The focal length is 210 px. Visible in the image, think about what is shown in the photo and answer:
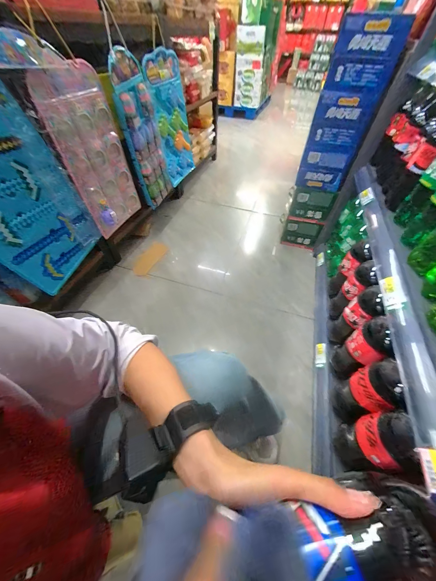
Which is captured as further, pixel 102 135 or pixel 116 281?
pixel 116 281

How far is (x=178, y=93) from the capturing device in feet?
3.751

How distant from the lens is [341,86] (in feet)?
2.535

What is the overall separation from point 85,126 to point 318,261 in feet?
3.804

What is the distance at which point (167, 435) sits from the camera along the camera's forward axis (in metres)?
0.213

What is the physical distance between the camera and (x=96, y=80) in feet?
2.593

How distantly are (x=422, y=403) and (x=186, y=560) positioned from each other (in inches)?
18.52

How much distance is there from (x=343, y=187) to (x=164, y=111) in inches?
42.50

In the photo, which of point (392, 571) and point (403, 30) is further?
point (403, 30)

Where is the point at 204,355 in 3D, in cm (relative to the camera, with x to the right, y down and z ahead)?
(-1.9, 9.4, 31.1)

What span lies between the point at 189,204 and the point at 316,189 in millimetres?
904

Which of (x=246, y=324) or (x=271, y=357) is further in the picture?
(x=246, y=324)

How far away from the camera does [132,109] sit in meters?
0.903

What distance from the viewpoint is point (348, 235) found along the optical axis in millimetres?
889

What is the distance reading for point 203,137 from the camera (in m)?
1.697

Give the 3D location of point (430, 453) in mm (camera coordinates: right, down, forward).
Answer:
(290, 223, 291)

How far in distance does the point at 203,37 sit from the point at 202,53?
1.908 feet

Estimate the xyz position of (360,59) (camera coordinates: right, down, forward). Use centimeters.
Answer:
(48.2, -78.3, 72.2)

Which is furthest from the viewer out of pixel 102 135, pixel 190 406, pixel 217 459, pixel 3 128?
pixel 102 135

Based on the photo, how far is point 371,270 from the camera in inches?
26.14

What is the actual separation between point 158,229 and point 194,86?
3.147ft

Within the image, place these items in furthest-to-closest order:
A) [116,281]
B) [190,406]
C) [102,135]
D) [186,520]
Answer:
[116,281] → [102,135] → [190,406] → [186,520]

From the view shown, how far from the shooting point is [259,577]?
0.394 feet
